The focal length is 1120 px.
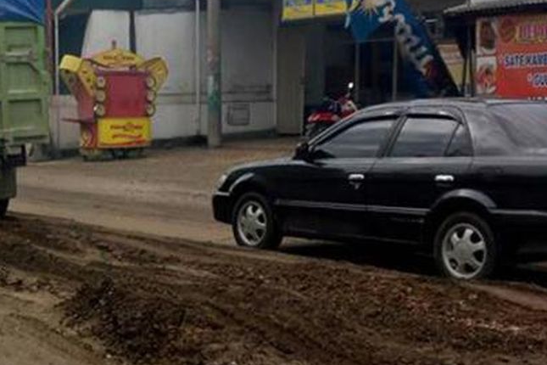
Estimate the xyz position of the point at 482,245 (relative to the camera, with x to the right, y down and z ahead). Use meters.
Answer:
(1.66, 0.50, 8.86)

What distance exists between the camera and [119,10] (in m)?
27.6

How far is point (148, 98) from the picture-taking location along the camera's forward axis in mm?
26149

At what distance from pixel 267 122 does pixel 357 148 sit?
19444 millimetres

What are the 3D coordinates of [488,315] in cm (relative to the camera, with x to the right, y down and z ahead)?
(145, 89, 755)

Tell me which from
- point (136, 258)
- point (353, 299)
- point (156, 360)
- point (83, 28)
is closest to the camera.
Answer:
point (156, 360)

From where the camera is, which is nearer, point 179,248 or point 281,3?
point 179,248

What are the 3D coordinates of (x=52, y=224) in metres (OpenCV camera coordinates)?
(-2.60, 0.49, 13.24)

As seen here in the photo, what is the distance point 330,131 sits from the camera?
10.7m

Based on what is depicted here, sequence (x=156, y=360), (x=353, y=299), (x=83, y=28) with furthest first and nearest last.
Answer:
(x=83, y=28), (x=353, y=299), (x=156, y=360)

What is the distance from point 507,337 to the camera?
6.92m

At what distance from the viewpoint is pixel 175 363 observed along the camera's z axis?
655cm

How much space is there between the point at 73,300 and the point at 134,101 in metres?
17.9

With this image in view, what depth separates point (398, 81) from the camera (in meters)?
26.1

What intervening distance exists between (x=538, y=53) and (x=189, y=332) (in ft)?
33.0

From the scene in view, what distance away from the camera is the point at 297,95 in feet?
96.0

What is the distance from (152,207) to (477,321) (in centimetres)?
921

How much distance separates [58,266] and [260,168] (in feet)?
7.60

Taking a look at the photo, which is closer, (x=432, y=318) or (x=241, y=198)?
(x=432, y=318)

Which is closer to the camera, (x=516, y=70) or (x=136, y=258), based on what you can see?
(x=136, y=258)

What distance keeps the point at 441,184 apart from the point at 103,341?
3.34 metres

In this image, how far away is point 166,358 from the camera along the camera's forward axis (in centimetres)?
666

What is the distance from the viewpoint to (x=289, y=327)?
23.5ft
